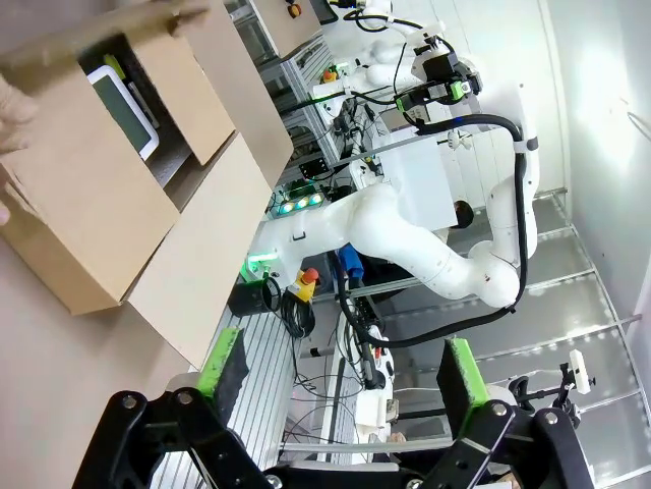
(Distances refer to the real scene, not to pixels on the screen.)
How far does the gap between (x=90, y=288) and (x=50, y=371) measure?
0.103m

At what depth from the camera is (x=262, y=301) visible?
2.080ft

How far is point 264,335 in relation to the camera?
66.6 centimetres

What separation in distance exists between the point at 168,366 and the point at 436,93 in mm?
581

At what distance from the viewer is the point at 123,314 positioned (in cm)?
38.2

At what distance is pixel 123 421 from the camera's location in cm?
8.2

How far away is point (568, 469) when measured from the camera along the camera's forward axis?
67 mm

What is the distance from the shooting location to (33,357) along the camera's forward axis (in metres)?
0.256

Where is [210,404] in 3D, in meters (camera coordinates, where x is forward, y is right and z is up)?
(0.097, -0.035, -0.041)

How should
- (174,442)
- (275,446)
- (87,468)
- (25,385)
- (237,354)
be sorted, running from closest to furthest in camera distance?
(87,468) → (174,442) → (237,354) → (25,385) → (275,446)

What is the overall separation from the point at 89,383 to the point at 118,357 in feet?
0.173

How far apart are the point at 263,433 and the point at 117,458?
54.1 centimetres

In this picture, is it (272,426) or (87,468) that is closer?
(87,468)

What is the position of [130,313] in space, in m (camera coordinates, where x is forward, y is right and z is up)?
(0.392, -0.242, -0.059)

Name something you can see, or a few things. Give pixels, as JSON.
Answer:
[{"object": "gadget", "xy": [123, 107]}, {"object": "box", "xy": [102, 205]}]

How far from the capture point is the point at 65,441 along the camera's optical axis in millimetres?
254

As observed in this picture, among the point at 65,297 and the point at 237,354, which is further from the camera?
the point at 65,297

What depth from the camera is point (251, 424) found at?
540 millimetres
